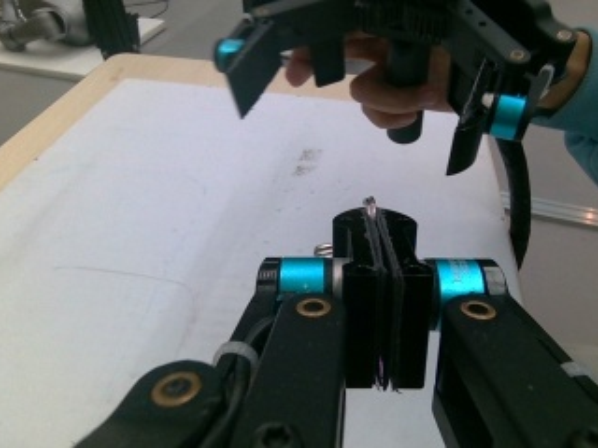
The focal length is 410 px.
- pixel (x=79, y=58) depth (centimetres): 199.7
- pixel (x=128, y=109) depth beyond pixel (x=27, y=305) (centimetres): 20.3
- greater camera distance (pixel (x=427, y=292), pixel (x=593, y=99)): pixel (x=593, y=99)
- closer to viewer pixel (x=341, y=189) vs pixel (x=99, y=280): pixel (x=99, y=280)
